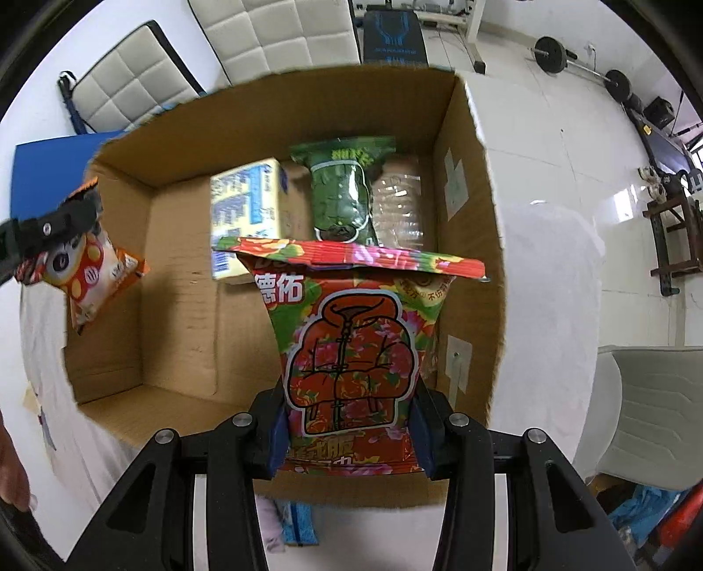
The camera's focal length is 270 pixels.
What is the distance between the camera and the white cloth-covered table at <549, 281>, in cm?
about 20.7 cm
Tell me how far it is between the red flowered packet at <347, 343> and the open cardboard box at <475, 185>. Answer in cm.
about 11.1 cm
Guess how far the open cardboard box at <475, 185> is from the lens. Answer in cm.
about 12.7 cm
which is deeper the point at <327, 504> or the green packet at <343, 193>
the green packet at <343, 193>
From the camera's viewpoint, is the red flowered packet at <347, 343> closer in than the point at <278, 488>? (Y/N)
Y
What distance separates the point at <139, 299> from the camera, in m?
about 0.239 m
